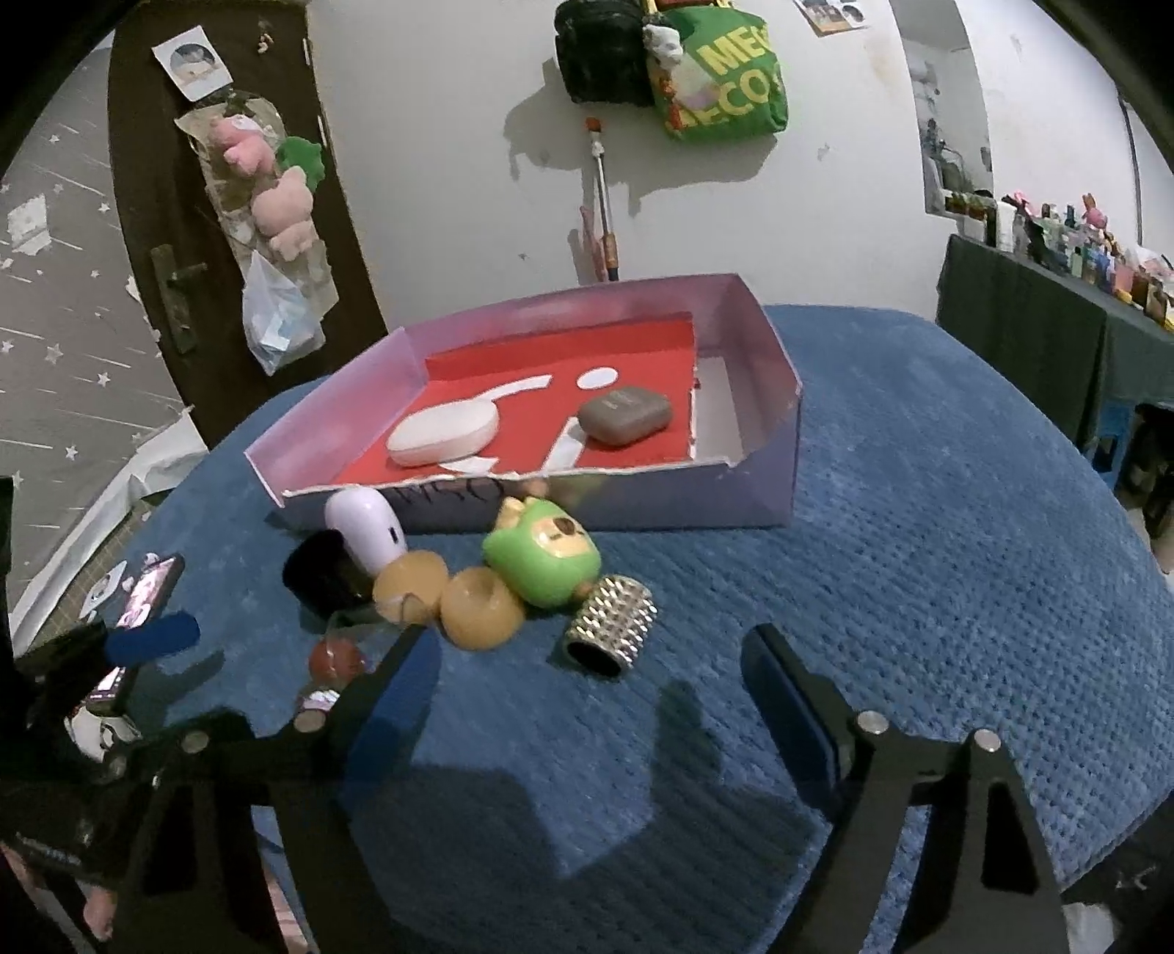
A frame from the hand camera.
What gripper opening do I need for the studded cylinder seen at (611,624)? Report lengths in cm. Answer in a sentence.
The span of the studded cylinder seen at (611,624) from edge to edge is 2.6 cm.
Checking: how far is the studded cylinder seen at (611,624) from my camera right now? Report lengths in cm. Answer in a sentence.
The studded cylinder seen at (611,624) appears at a camera distance of 14.7 cm.
